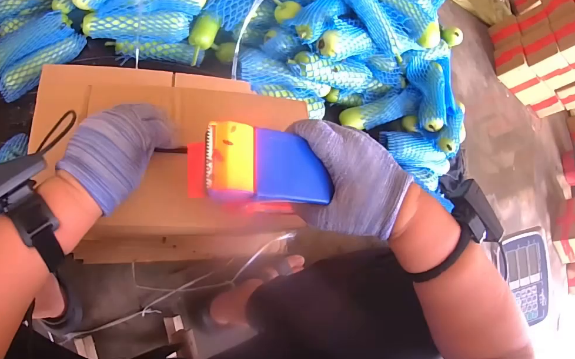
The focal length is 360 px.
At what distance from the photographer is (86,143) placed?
28.5 cm

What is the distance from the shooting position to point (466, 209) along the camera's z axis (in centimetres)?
34.6

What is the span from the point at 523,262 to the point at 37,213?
0.926 meters

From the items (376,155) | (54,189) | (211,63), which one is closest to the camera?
(54,189)

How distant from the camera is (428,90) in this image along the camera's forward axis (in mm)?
918

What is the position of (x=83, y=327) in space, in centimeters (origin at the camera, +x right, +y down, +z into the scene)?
(-39.8, 28.9, 58.4)

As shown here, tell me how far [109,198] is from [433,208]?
1.007 ft

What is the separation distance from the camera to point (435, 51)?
0.978m

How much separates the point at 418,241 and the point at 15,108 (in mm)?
811

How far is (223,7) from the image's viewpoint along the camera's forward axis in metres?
0.745

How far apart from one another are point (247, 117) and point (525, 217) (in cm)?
141.7

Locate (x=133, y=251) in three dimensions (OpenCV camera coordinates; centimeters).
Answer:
(-29.9, 13.9, 65.1)

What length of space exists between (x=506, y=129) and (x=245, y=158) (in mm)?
1744

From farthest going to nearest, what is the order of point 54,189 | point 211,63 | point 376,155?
1. point 211,63
2. point 376,155
3. point 54,189

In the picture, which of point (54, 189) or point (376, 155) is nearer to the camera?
point (54, 189)

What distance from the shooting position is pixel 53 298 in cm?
50.3

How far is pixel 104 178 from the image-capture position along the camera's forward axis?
28.9 cm

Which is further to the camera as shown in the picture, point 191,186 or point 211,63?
point 211,63

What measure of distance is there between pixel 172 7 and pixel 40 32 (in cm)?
29.8

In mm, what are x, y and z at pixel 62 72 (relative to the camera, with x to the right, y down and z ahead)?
(-406, -213, 556)

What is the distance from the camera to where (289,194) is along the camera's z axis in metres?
0.299

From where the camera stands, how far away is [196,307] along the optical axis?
2.263 ft
